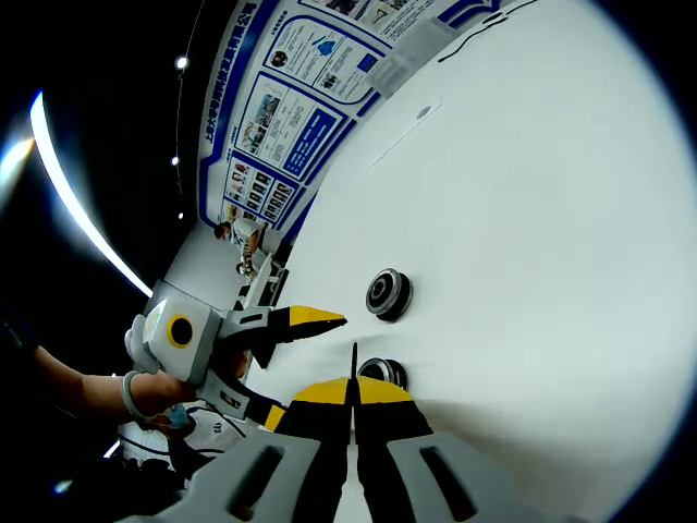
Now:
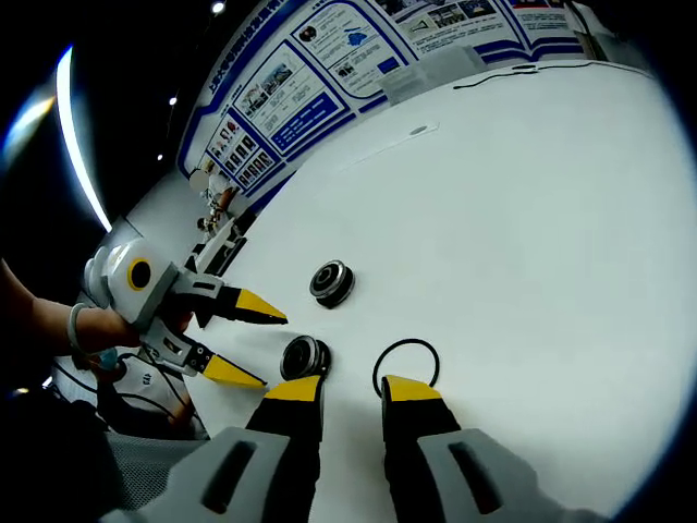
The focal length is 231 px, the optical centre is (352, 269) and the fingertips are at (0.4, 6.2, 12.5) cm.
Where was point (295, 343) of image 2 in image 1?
[365, 369]
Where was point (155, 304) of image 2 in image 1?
[206, 357]
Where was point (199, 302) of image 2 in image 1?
[251, 337]
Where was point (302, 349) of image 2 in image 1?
[374, 374]
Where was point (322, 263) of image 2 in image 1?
[373, 276]
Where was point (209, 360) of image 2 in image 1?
[269, 411]
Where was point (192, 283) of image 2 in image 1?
[238, 322]
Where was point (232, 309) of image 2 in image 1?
[287, 331]
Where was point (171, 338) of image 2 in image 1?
[227, 391]
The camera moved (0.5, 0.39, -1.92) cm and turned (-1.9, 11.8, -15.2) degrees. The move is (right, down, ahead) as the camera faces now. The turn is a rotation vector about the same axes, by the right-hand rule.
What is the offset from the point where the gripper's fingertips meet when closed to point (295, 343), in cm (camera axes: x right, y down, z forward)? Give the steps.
Match in image 1: (365, 369)
Lens distortion: too large to triangulate
Depth by eye: about 17.8 cm
Right of the camera: about -4.7 cm
Down from the camera: about 6.0 cm
From the fingertips = (right, down, depth) - fingertips = (-4.7, 6.0, 17.8) - (0.4, 6.2, 12.5) = (-5.1, -0.2, 5.3) cm
Between the fingers? no
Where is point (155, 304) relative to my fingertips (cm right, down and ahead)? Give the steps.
Match in image 1: (206, 357)
Lens distortion: too large to triangulate
Depth by eye: about 15.3 cm
Right of the camera: about -18.2 cm
Down from the camera: about 3.2 cm
From the fingertips = (right, down, depth) - fingertips = (-18.2, 3.2, 15.3) - (0.4, 6.2, 12.5) = (-18.6, -3.0, 2.8) cm
Between the fingers? no
